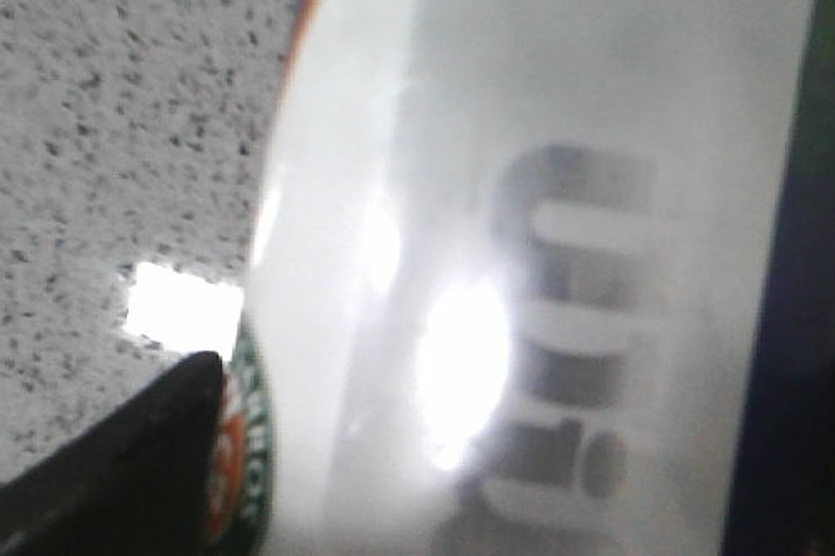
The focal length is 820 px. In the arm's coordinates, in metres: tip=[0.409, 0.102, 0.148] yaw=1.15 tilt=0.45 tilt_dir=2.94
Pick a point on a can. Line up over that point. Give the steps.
Can: pixel (566, 214)
Where the gripper would land: (515, 401)
Offset right in the picture ≈ 0.010 m
Offset up in the picture ≈ 0.025 m
Picture right, in the arm's axes = (cos(yaw), sin(yaw)) = (cos(1.15), sin(1.15)) = (0.408, 0.913)
Picture up, in the arm's axes = (-sin(yaw), cos(yaw)) = (-0.913, 0.408)
Move = offset right * picture right + offset up * picture up = 0.010 * (0.408, 0.913) + 0.025 * (-0.913, 0.408) = (-0.019, 0.019) m
New position = tip + move = (0.409, 0.102) + (-0.019, 0.019) = (0.390, 0.121) m
Length of the move = sqrt((-0.019)^2 + 0.019^2) = 0.027 m
Already lined up (within 0.02 m)? 0.027 >= 0.02, so no
